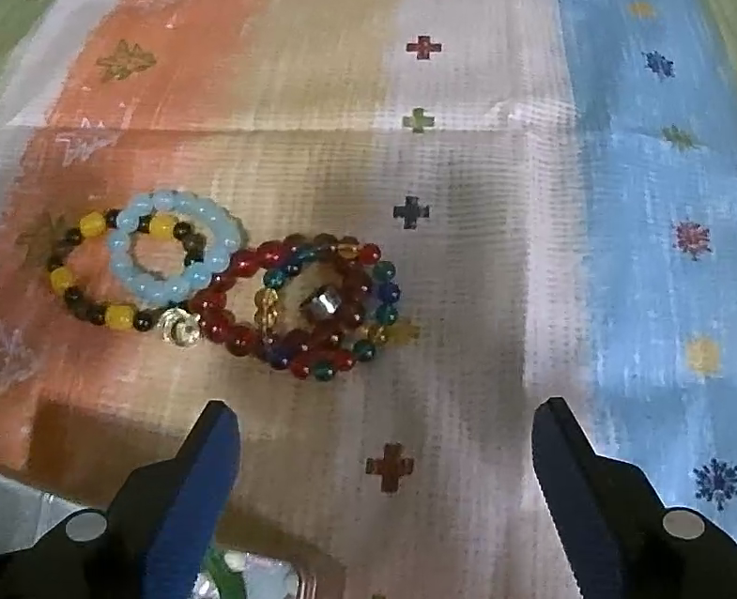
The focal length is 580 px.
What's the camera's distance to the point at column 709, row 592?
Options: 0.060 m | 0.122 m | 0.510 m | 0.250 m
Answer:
0.060 m
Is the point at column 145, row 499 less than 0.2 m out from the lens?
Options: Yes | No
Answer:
Yes
